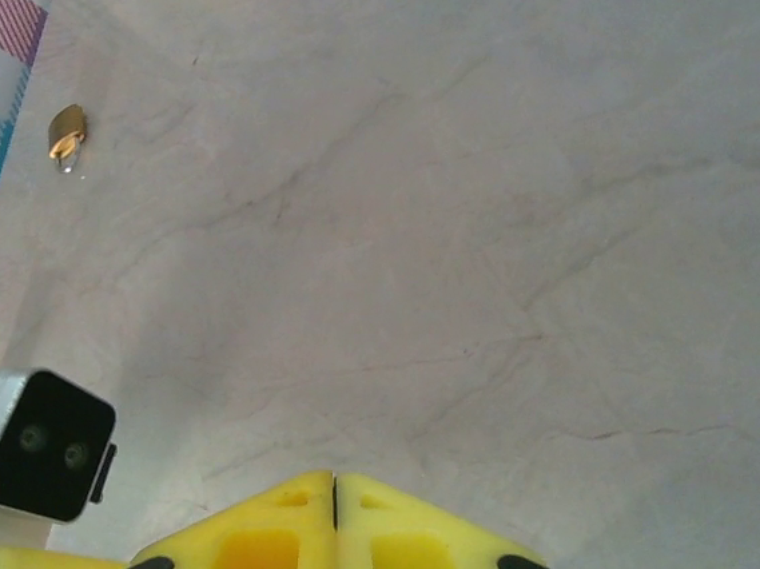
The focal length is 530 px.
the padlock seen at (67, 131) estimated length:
68 mm
